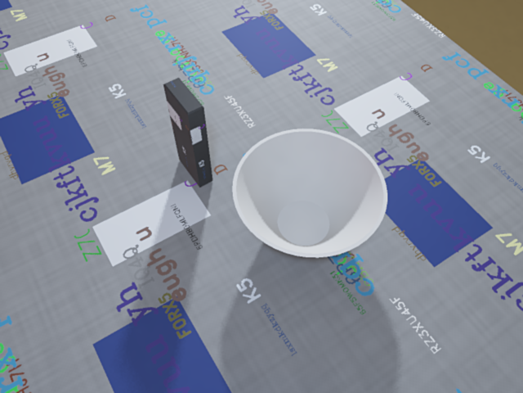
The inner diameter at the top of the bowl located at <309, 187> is 8.4 cm.
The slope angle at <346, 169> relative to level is 58 degrees.
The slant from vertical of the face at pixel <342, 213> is 34 degrees.
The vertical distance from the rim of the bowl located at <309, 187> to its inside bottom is 4.0 cm.
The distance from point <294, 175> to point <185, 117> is 8.1 cm.
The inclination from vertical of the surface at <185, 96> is 90 degrees.
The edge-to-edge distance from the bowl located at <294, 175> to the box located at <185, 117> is 2.4 cm.
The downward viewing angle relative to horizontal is 57 degrees.
